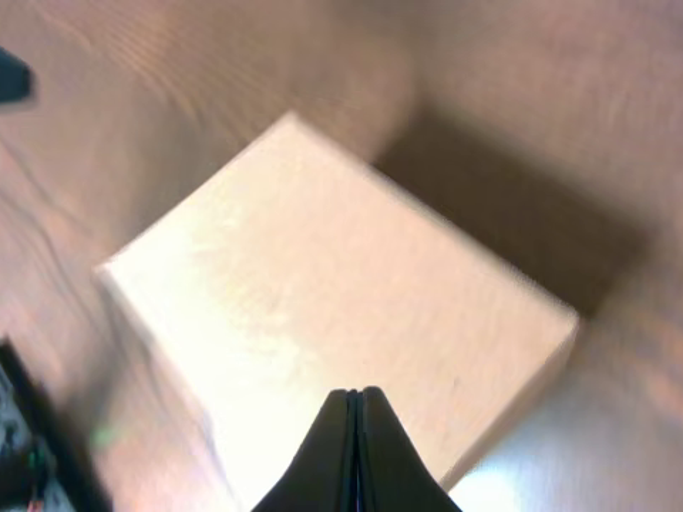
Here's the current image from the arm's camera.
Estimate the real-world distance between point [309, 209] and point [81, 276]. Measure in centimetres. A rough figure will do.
Roughly 42 cm in a straight line.
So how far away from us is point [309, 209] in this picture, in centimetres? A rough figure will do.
Around 24 cm.
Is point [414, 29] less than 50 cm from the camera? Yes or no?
Yes.
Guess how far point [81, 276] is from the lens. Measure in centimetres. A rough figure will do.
About 55 cm.
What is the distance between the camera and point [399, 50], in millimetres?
Roughly 355 mm.
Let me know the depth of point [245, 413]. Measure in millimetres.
The depth is 206 mm.
